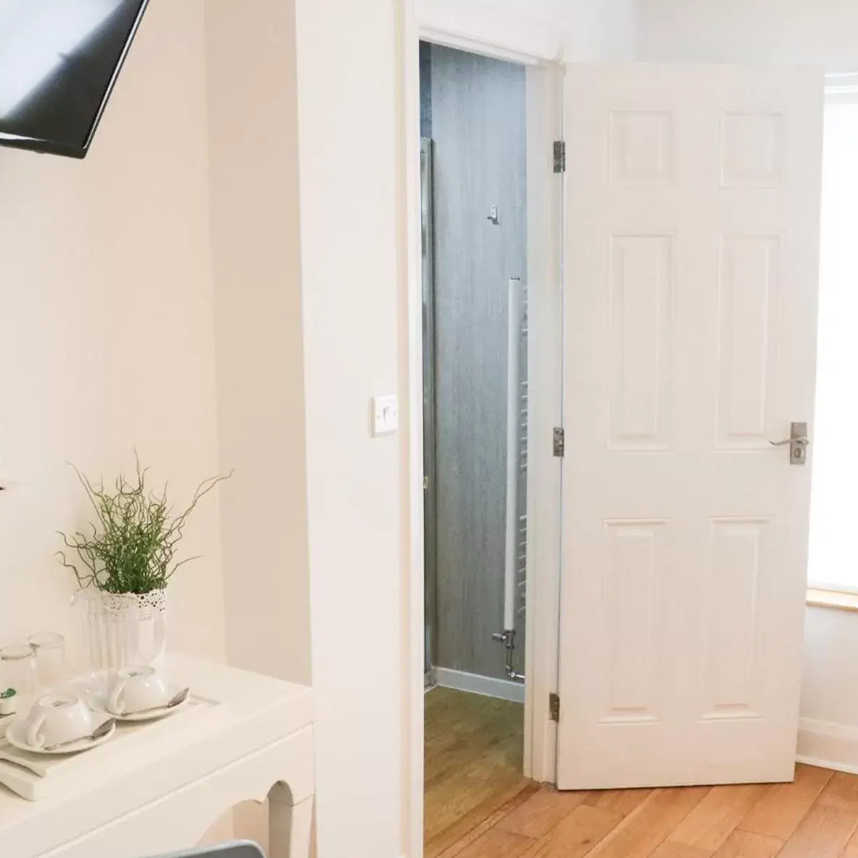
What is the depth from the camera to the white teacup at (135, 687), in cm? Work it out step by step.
Opposite edges: (106, 695), (174, 695)
Real size across the view ≈ 11.5 cm
Size in the image = 174 - 106 = 68 px
Focal length ≈ 1230 px
Distance = focal length * real size / size in the image = 1230 * 11.5 / 68 = 208.0 cm
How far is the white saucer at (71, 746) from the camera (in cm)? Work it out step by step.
Opposite edges: (6, 741), (116, 729)
Real size across the view ≈ 17.3 cm
Size in the image = sqrt((116 - 6)^2 + (741 - 729)^2) = 111 px
Distance = focal length * real size / size in the image = 1230 * 17.3 / 111 = 191.7 cm
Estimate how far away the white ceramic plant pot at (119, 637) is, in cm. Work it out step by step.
Opposite edges: (72, 604), (166, 604)
Real size across the view ≈ 17.7 cm
Size in the image = 166 - 72 = 94 px
Distance = focal length * real size / size in the image = 1230 * 17.7 / 94 = 231.6 cm
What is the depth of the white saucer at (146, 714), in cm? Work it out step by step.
Opposite edges: (94, 710), (188, 705)
Real size across the view ≈ 15.8 cm
Size in the image = sqrt((188 - 94)^2 + (710 - 705)^2) = 94 px
Distance = focal length * real size / size in the image = 1230 * 15.8 / 94 = 206.7 cm
